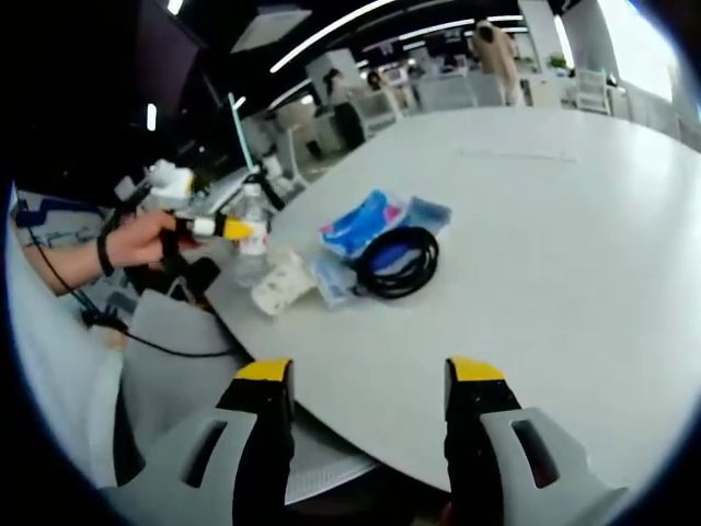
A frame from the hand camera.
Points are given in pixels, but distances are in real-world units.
The spot at (421, 207) and the spot at (289, 173) sit about 151.6 cm from each other.
From where the picture was taken, the spot at (315, 242) is about 43.1 cm away.
Measured from the camera, the closer of the spot at (421, 207) and the spot at (432, 86) is the spot at (421, 207).
From the lens, the spot at (289, 173) is about 160.8 cm away.
